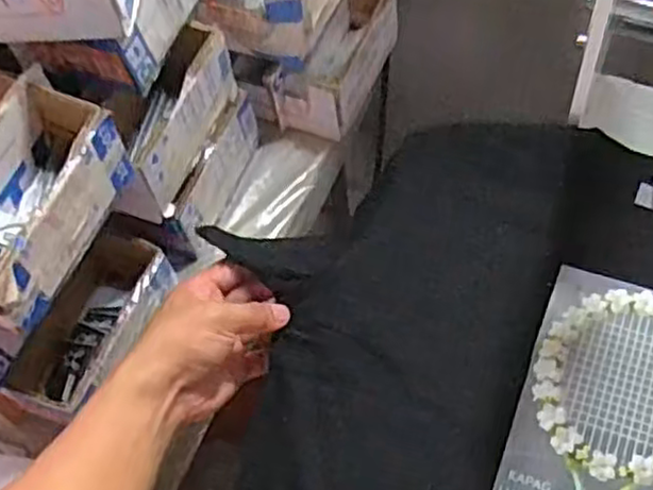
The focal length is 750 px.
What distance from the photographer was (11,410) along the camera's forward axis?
24.56 inches

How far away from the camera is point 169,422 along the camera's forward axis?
0.470 meters

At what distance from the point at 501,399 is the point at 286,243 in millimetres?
190

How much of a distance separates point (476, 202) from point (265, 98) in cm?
29.0

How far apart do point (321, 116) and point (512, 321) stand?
0.325 m

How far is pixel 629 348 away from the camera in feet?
1.632

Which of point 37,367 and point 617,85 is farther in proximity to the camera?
point 617,85

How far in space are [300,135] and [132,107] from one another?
182mm

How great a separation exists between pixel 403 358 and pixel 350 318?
0.157ft

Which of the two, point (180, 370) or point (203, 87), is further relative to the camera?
point (203, 87)

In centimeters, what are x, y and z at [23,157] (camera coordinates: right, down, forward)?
(-21.8, -6.2, 57.3)

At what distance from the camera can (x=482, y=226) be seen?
54.5 cm

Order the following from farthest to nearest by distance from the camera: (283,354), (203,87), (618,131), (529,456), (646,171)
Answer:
(618,131) > (203,87) > (646,171) > (283,354) > (529,456)

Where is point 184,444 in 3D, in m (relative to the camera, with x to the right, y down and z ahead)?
(-0.121, 0.171, 0.641)

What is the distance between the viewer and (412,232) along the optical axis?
1.792 ft

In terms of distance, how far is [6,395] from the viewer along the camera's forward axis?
0.604 metres

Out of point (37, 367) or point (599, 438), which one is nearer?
point (599, 438)

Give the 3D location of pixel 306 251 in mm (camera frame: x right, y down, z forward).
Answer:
(-14, 5, 550)

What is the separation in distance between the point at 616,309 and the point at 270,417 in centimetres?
25.1

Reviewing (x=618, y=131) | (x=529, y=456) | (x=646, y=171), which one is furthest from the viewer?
(x=618, y=131)

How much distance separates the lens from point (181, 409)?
483 millimetres

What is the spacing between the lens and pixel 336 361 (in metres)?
0.511

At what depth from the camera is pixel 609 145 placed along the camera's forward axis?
602 mm
